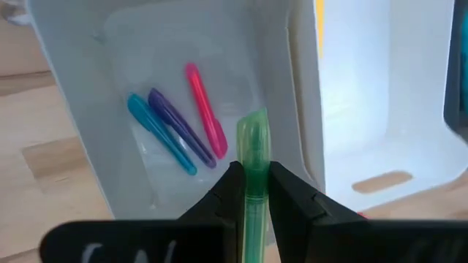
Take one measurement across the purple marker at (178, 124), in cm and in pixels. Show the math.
True size ≈ 8.9 cm
Opposite edges: (149, 93), (216, 164)
Size in pixels = √((216 - 149)² + (164 - 93)²) = 98 px
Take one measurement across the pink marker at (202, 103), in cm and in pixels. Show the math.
True size ≈ 9.0 cm
Opposite edges: (187, 64), (223, 155)
Size in pixels = √((223 - 187)² + (155 - 64)²) = 98 px
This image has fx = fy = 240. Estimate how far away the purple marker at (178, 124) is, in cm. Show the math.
Distance from the camera = focal length · true size / size in pixels = 240 · 8.9 / 98 = 21.8 cm
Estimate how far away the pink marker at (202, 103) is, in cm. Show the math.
Distance from the camera = focal length · true size / size in pixels = 240 · 9.0 / 98 = 22.0 cm
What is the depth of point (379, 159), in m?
0.25
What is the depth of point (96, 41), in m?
0.18
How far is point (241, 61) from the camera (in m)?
0.21
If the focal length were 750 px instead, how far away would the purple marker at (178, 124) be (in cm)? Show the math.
Distance from the camera = focal length · true size / size in pixels = 750 · 8.9 / 98 = 68.1 cm
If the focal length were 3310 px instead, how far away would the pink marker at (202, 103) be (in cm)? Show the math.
Distance from the camera = focal length · true size / size in pixels = 3310 · 9.0 / 98 = 304.0 cm
